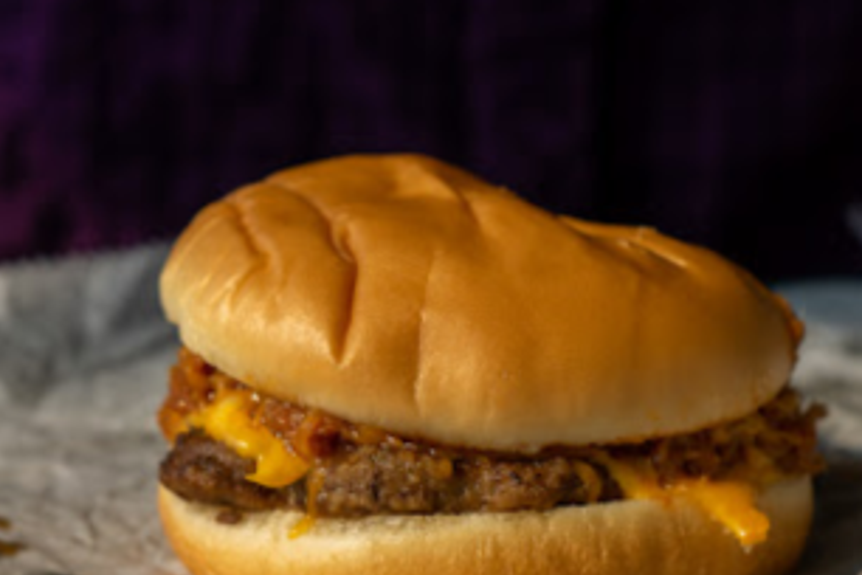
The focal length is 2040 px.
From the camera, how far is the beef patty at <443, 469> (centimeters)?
approximately 32 cm
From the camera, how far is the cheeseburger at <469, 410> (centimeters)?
approximately 32 cm
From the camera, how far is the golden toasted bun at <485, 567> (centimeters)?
approximately 32 cm
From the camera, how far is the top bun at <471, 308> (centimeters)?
approximately 32 cm
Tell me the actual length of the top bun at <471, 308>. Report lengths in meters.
approximately 0.10 m
